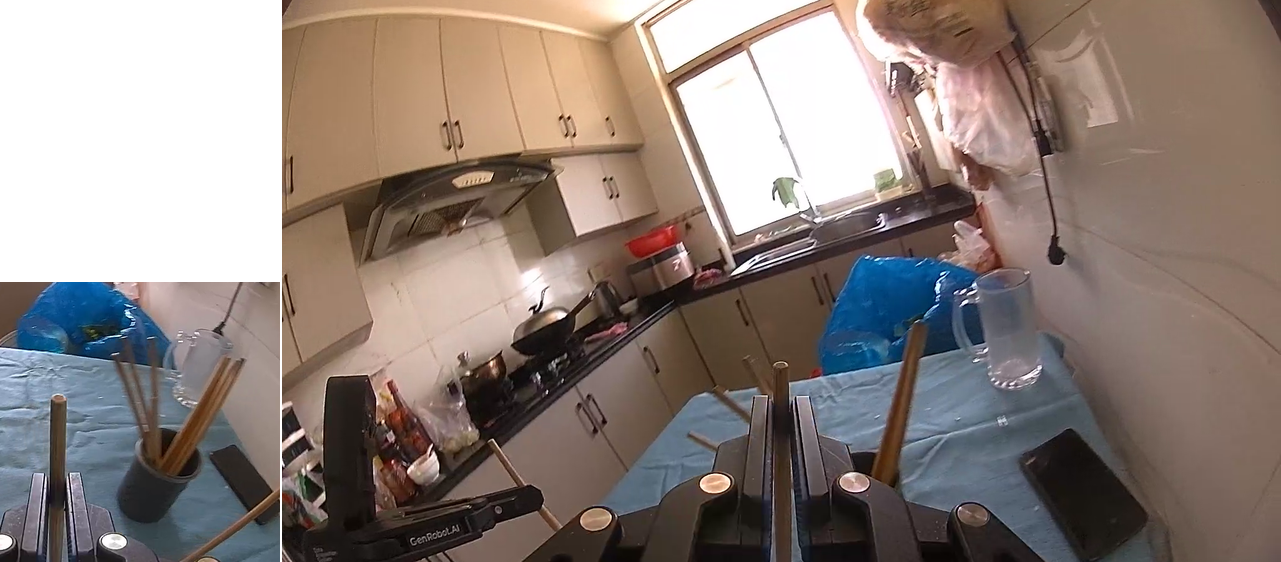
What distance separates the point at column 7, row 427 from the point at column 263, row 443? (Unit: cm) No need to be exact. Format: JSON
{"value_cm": 57}

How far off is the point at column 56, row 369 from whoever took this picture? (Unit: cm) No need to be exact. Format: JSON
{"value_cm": 58}

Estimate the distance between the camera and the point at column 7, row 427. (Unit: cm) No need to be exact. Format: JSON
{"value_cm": 42}

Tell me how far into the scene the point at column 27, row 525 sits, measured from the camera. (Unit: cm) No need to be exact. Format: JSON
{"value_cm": 8}

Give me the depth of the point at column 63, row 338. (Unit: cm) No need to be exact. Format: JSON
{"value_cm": 84}

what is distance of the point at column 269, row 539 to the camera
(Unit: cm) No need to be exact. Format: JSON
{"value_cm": 44}

